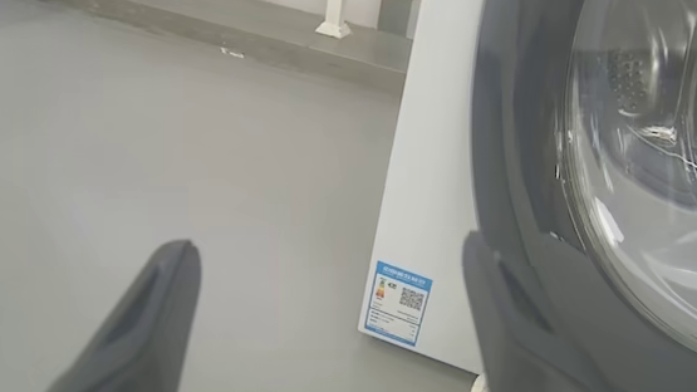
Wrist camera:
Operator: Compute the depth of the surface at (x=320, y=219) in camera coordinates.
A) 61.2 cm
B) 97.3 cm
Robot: B)
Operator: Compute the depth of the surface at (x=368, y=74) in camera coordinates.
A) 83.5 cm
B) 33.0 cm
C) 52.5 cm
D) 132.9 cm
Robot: D)
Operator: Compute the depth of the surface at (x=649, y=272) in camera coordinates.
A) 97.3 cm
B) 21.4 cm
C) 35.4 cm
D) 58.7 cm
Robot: D)
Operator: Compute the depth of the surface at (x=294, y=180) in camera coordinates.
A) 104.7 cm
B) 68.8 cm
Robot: A)
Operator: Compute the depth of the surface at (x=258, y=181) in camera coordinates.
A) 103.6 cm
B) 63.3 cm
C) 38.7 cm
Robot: A)
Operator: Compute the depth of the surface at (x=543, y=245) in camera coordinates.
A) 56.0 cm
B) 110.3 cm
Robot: A)
